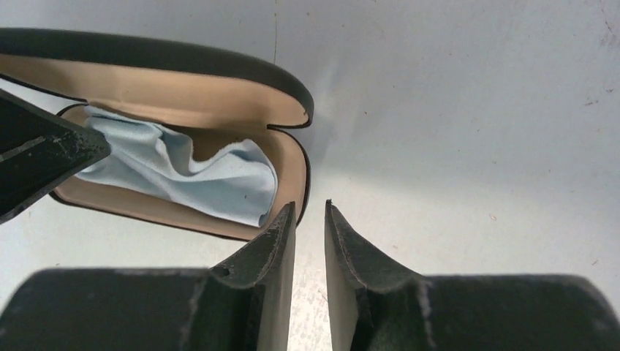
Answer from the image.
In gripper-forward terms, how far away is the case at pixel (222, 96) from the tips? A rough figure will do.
About 47 millimeters along the axis.
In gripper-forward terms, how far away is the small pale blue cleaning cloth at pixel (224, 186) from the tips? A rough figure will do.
About 25 millimeters along the axis.
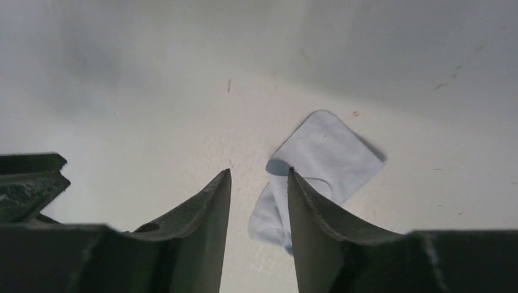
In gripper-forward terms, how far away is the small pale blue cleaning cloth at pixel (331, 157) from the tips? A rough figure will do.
About 48 millimeters along the axis.
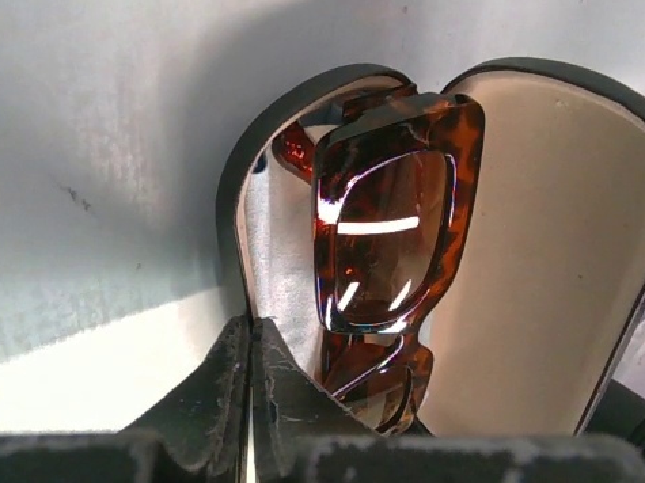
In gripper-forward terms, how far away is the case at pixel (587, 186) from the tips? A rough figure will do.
About 17 millimeters along the axis.
